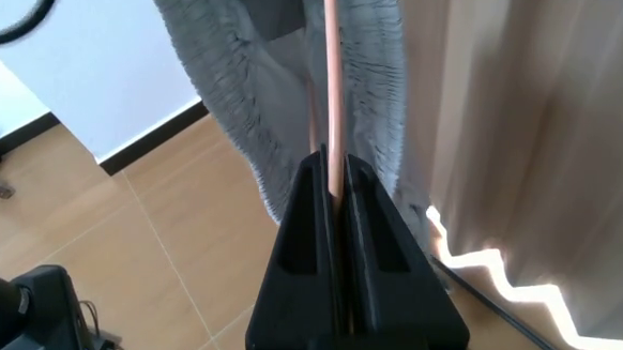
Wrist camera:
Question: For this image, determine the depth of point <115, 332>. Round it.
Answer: 47in

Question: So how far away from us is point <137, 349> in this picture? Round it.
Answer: 45in

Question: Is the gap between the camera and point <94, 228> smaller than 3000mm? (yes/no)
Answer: yes

